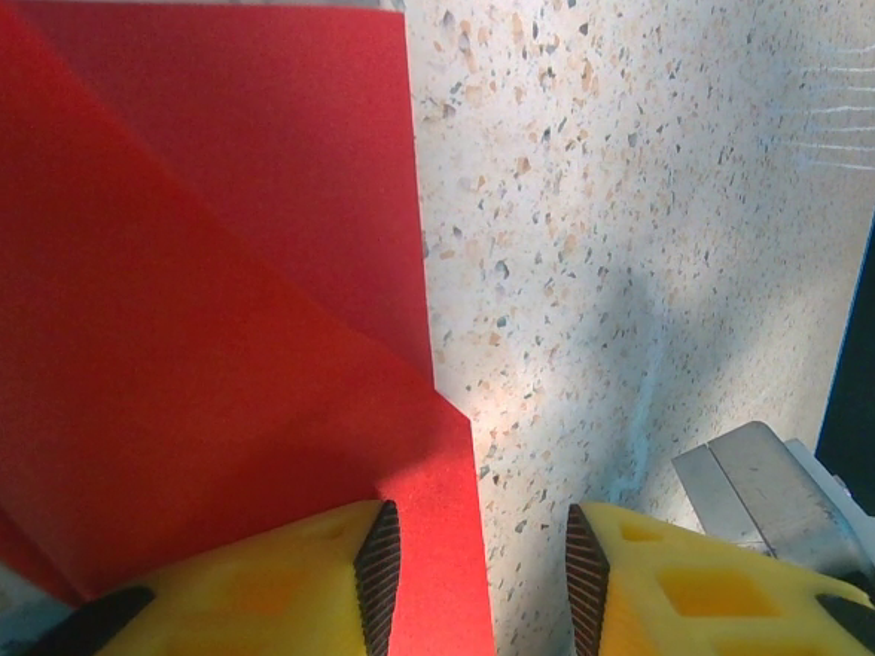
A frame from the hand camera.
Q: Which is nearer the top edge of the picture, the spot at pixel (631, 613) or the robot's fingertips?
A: the robot's fingertips
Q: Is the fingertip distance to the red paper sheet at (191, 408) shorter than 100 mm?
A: yes
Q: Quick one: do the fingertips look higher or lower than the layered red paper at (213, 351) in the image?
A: lower
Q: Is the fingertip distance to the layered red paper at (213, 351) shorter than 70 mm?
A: yes
